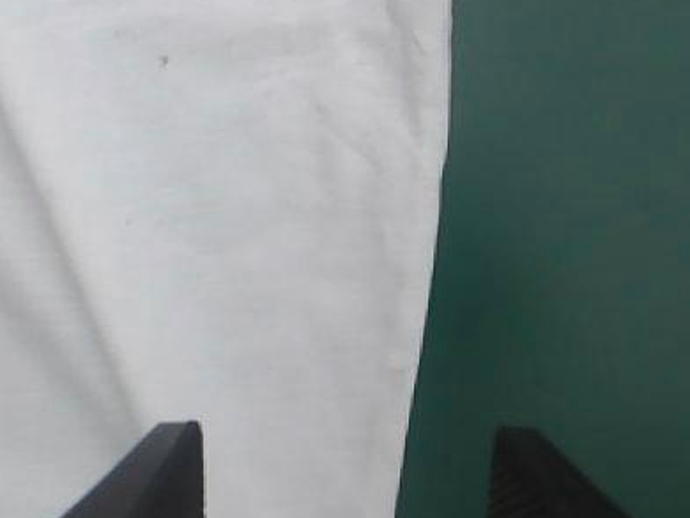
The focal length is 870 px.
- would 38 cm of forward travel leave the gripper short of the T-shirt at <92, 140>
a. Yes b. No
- b. No
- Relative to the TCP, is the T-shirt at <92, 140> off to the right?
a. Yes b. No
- b. No
